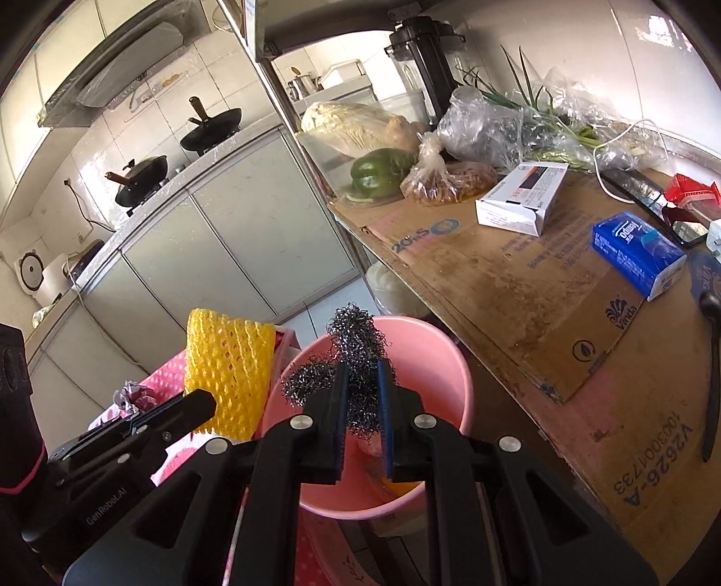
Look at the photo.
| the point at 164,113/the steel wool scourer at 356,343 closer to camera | The steel wool scourer at 356,343 |
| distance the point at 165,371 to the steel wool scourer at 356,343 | 41.1 centimetres |
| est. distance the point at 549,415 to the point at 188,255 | 112.5 centimetres |
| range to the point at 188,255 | 90.7 centimetres |
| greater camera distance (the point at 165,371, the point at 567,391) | The point at 165,371 |
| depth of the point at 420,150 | 33.3 centimetres |
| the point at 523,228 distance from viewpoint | 20.6 centimetres |
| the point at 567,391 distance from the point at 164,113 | 177.6 centimetres |
